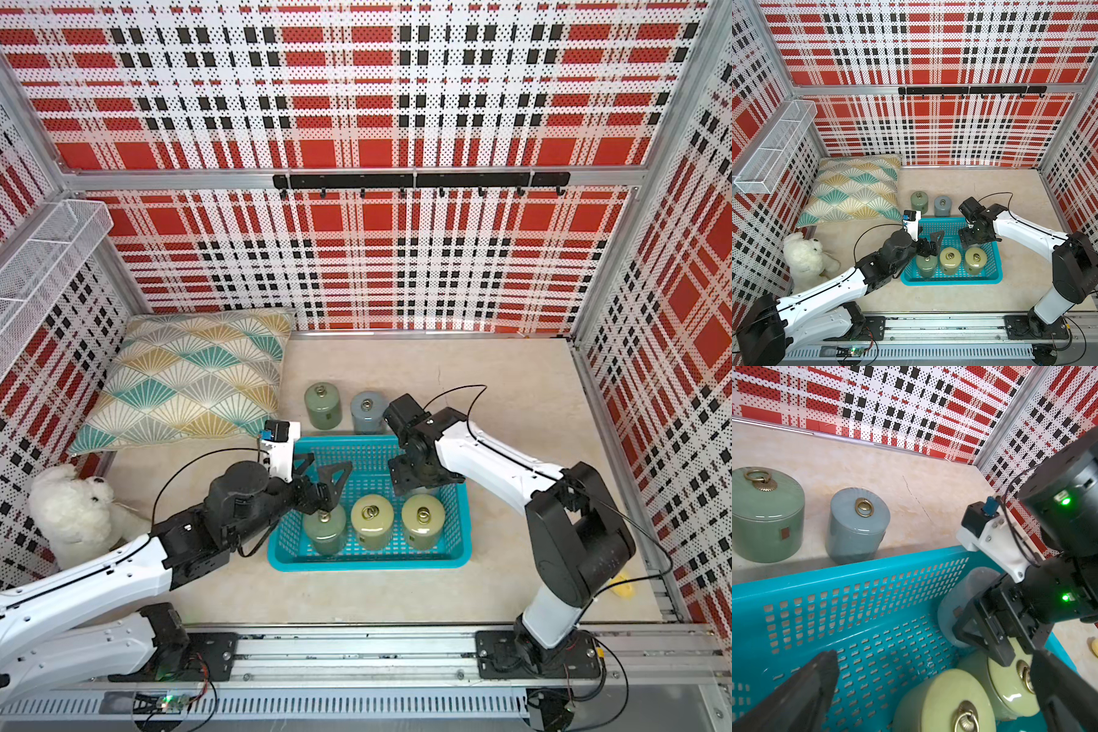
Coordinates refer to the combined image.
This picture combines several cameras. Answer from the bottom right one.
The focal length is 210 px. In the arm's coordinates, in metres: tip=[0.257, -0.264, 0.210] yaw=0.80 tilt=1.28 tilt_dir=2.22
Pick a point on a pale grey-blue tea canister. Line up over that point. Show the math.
Pale grey-blue tea canister: at (954, 598)
Going straight down, the gripper lands at: (849, 718)
Gap right in the picture ≈ 0.094 m
Gap up in the picture ≈ 0.119 m
Picture right, in the arm's axes = (cos(yaw), sin(yaw)) = (cos(0.80), sin(0.80)) = (0.697, 0.717)
Picture up, in the arm's axes = (-sin(yaw), cos(yaw)) = (-0.717, 0.697)
Move = gap right * picture right + gap up * picture up = 0.094 * (0.697, 0.717) + 0.119 * (-0.717, 0.697) = (-0.020, 0.150) m
Goal = tip + move = (0.257, -0.264) + (-0.020, 0.150) = (0.237, -0.114) m
Length of the move = sqrt((-0.020)^2 + 0.150^2) = 0.151 m
Already lined up (within 0.02 m)? 0.151 >= 0.02, so no
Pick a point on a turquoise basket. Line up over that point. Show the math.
Turquoise basket: at (738, 591)
Going straight down, the gripper lands at: (849, 718)
Gap right in the picture ≈ -0.116 m
Gap up in the picture ≈ 0.055 m
Picture right, in the arm's axes = (cos(yaw), sin(yaw)) = (cos(0.80), sin(0.80)) = (0.697, 0.717)
Picture up, in the arm's axes = (-sin(yaw), cos(yaw)) = (-0.717, 0.697)
Move = gap right * picture right + gap up * picture up = -0.116 * (0.697, 0.717) + 0.055 * (-0.717, 0.697) = (-0.120, -0.045) m
Goal = tip + move = (0.257, -0.264) + (-0.120, -0.045) = (0.137, -0.309) m
Length of the move = sqrt((-0.120)^2 + (-0.045)^2) = 0.128 m
Already lined up (within 0.02 m)? 0.128 >= 0.02, so no
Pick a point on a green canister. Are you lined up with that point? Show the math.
Green canister: at (761, 514)
Going straight down, the gripper lands at: (849, 718)
Gap right in the picture ≈ -0.148 m
Gap up in the picture ≈ 0.147 m
Picture right, in the arm's axes = (cos(yaw), sin(yaw)) = (cos(0.80), sin(0.80)) = (0.697, 0.717)
Picture up, in the arm's axes = (-sin(yaw), cos(yaw)) = (-0.717, 0.697)
Move = gap right * picture right + gap up * picture up = -0.148 * (0.697, 0.717) + 0.147 * (-0.717, 0.697) = (-0.209, -0.004) m
Goal = tip + move = (0.257, -0.264) + (-0.209, -0.004) = (0.048, -0.268) m
Length of the move = sqrt((-0.209)^2 + (-0.004)^2) = 0.209 m
Lined up (within 0.02 m)? 0.209 >= 0.02, so no
